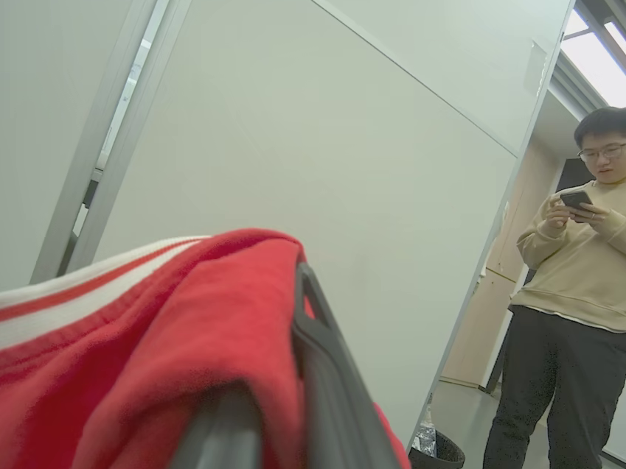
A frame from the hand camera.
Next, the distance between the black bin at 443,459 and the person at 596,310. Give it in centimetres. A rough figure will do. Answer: 71 centimetres
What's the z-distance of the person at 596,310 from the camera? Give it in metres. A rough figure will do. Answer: 1.28 metres
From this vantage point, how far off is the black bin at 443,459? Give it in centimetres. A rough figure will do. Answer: 126 centimetres
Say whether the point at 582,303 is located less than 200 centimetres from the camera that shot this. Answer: yes
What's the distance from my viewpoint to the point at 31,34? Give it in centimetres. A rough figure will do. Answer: 53 centimetres
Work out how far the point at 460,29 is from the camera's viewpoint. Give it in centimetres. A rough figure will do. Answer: 102 centimetres
